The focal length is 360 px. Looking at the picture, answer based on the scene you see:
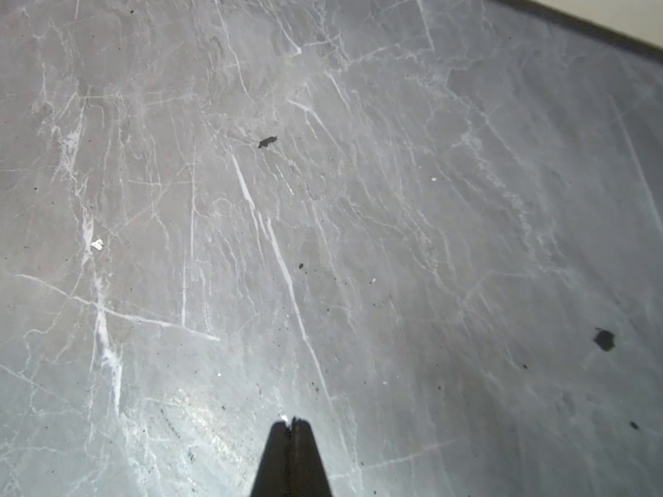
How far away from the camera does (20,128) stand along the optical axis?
0.217 metres

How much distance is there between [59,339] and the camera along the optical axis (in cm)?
18.6

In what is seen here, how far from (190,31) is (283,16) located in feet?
0.196

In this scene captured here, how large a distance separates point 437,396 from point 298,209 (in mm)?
99

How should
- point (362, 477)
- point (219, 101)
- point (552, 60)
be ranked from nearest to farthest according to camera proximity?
point (362, 477)
point (552, 60)
point (219, 101)

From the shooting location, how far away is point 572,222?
0.164 m

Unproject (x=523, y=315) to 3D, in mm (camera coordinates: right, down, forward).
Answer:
(77, 25, 160)

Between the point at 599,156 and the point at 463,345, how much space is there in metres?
0.095

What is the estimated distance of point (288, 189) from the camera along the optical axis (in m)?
0.183

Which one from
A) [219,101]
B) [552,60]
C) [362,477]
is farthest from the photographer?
[219,101]

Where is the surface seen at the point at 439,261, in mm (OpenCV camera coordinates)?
(46, 5, 168)

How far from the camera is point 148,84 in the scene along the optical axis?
8.19 inches

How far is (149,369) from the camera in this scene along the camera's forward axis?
176mm

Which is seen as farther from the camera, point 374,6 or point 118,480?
point 374,6

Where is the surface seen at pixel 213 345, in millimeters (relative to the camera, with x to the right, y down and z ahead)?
(-59, 44, 174)

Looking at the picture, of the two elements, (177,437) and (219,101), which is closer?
(177,437)

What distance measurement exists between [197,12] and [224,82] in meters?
0.054

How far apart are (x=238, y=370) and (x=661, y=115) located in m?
0.210

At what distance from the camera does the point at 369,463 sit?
0.515 ft

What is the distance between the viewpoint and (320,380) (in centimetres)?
16.5

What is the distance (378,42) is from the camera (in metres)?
0.191

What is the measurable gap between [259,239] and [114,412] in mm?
109
